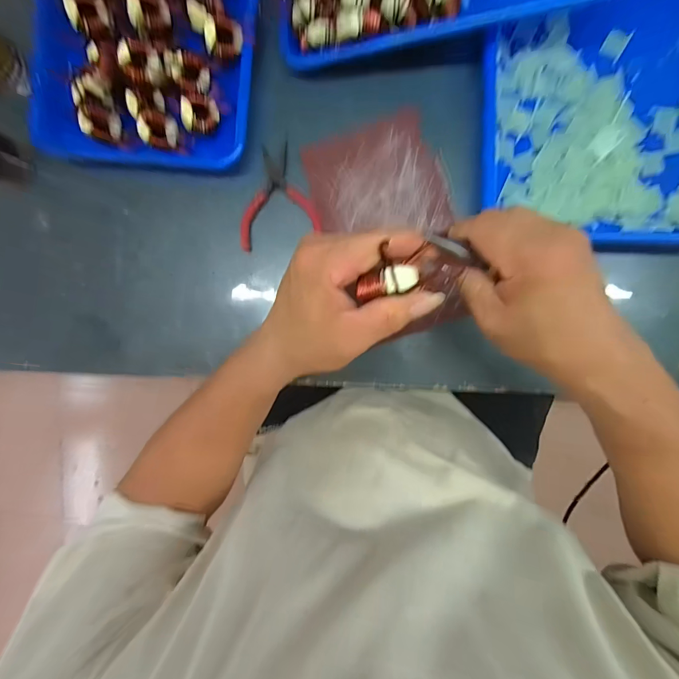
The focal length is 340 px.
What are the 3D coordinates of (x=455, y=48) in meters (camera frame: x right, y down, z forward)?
(0.123, -0.309, 0.362)

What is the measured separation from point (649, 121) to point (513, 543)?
0.42 metres

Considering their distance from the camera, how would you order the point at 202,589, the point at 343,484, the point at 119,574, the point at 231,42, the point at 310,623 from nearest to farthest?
the point at 310,623, the point at 202,589, the point at 119,574, the point at 343,484, the point at 231,42

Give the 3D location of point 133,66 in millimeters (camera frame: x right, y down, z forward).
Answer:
(-216, -286, 358)

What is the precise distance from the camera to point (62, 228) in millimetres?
440

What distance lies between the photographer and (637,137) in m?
0.34

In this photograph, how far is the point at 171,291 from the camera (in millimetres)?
403

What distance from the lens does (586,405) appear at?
0.24 m

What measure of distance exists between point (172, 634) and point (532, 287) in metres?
0.28

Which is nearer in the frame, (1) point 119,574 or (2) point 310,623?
(2) point 310,623

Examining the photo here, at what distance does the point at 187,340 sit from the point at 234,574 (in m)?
0.26

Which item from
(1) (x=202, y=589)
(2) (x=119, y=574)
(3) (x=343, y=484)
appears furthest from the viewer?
(3) (x=343, y=484)

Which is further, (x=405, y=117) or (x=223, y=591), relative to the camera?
(x=405, y=117)

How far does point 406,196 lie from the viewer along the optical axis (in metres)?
0.38

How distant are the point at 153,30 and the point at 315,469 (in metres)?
0.48

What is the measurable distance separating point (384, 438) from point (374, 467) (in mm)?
39

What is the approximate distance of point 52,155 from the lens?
0.41 m

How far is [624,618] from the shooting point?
21.5 cm

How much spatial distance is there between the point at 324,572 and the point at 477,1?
51.8 centimetres

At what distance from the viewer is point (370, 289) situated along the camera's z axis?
0.21 m

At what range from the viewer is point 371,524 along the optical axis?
0.896 feet

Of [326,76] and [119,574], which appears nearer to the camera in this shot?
[119,574]

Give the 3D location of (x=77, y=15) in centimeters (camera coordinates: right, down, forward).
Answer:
(-27.7, -34.2, 36.0)
